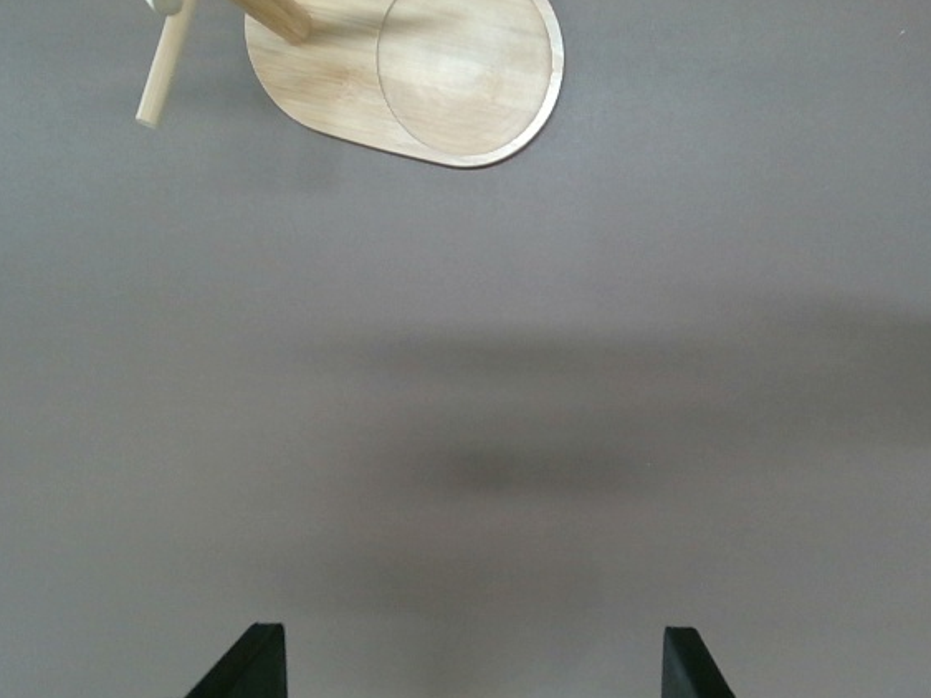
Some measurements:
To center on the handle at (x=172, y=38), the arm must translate left.
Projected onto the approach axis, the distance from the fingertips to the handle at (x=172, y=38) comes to 162mm.
